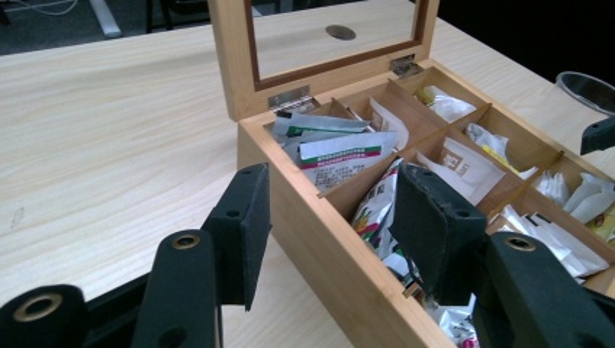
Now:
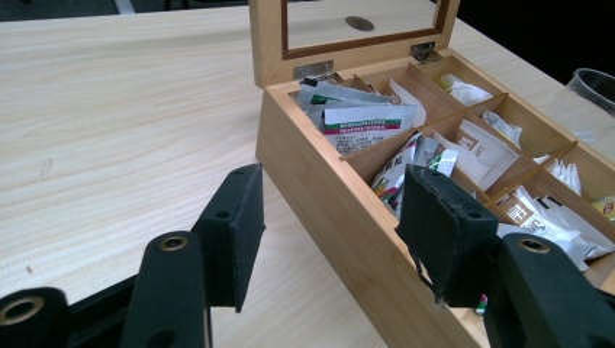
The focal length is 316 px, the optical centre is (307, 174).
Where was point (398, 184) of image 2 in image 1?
[379, 219]
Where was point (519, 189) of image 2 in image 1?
[507, 208]
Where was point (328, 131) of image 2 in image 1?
[305, 165]
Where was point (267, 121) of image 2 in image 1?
[244, 153]
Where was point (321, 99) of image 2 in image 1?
[297, 130]
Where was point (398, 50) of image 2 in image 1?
[376, 66]
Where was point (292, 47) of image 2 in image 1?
[264, 76]
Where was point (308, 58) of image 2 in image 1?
[282, 86]
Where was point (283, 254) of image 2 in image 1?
[269, 291]
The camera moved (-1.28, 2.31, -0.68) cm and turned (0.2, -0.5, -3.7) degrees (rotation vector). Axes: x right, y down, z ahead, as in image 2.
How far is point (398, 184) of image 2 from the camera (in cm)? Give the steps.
Match in image 1: (379, 219)
Lens distortion: small
Without the rotation = (379, 219) rotated by (-0.2, 0.5, 3.7) degrees = (379, 225)
Disparity in y = 225 - 184 = 41 px
Pixels from centre = 225 - 174 = 51 px
Depth = (focal length * move down - pixels from centre * move ahead) / disparity = (316 * 2.31 - 51 * (-0.68)) / 41 = (729.96 - (-34.68)) / 41 = 764.64 / 41 = 18.6 cm
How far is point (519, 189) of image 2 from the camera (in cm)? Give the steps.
Match in image 1: (507, 208)
Lens distortion: small
Without the rotation = (507, 208) rotated by (-0.2, 0.5, 3.7) degrees = (508, 222)
Disparity in y = 222 - 189 = 33 px
Pixels from centre = 222 - 174 = 48 px
Depth = (focal length * move down - pixels from centre * move ahead) / disparity = (316 * 2.31 - 48 * (-0.68)) / 33 = (729.96 - (-32.64)) / 33 = 762.6 / 33 = 23.1 cm
